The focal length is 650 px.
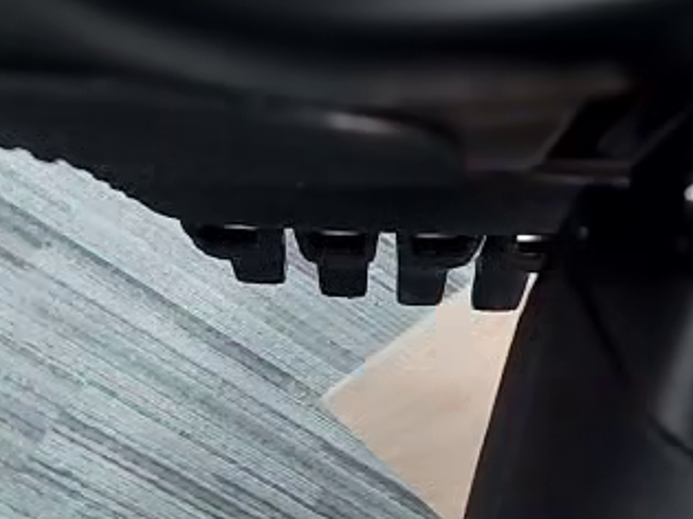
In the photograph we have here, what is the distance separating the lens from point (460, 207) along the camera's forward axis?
3.02 inches

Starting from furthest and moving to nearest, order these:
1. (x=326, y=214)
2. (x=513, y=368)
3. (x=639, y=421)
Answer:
(x=326, y=214) → (x=513, y=368) → (x=639, y=421)

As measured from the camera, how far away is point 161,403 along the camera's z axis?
1.893 feet

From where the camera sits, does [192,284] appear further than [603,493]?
Yes

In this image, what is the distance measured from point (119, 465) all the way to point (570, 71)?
57.5 cm

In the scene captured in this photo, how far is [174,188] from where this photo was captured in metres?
0.08

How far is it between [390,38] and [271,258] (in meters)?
0.08

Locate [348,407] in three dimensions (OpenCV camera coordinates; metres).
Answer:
(0.001, 0.124, 0.537)

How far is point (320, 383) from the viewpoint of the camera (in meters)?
0.63

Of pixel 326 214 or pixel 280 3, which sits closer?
pixel 280 3

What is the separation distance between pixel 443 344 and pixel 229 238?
10.62 inches

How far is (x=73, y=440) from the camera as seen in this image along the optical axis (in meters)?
0.55

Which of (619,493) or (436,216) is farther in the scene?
(436,216)

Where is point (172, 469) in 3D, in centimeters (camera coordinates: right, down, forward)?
(-15.2, 18.3, 56.0)

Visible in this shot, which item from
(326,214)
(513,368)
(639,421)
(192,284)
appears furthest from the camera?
(192,284)

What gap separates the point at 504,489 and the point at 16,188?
0.63 meters

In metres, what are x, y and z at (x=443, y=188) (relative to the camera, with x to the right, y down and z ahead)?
(0.010, -0.007, 0.072)

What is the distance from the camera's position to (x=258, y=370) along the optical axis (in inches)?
24.17

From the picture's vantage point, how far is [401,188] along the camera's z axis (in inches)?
2.92

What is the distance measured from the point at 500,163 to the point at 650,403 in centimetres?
2.3

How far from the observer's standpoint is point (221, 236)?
0.11 m

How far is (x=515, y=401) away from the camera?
60 millimetres
